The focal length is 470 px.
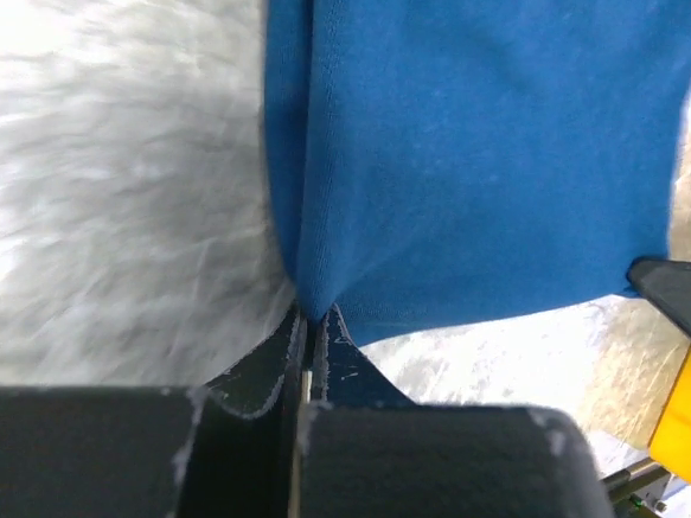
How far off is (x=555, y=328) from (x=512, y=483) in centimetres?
26.5

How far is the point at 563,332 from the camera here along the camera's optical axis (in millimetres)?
277

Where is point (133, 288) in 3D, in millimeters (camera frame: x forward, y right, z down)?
(130, -60, 8)

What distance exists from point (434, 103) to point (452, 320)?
0.092 m

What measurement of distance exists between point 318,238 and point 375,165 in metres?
0.032

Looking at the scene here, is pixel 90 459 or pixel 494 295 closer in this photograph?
pixel 90 459

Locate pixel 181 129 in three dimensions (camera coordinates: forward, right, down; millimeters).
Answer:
(124, -44, -35)

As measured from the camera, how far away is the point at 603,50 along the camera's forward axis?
0.670ft

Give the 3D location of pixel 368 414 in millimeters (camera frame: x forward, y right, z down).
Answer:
(33, 2, 11)

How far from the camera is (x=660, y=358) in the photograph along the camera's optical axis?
382 mm

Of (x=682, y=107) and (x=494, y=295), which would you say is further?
(x=682, y=107)

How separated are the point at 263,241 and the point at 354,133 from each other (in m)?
0.045

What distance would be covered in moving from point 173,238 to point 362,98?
0.072 meters

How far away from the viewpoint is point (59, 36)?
10.3 centimetres

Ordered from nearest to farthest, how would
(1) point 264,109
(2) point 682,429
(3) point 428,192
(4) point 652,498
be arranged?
(1) point 264,109, (3) point 428,192, (2) point 682,429, (4) point 652,498

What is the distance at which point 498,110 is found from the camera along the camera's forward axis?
181 millimetres

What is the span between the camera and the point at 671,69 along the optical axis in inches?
8.97

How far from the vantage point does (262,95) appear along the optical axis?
0.133m

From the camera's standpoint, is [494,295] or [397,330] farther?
[494,295]

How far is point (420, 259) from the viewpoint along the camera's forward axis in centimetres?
18.1

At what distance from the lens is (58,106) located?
0.350ft

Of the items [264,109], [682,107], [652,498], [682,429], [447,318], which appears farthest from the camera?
[652,498]

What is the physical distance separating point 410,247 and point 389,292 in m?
0.019
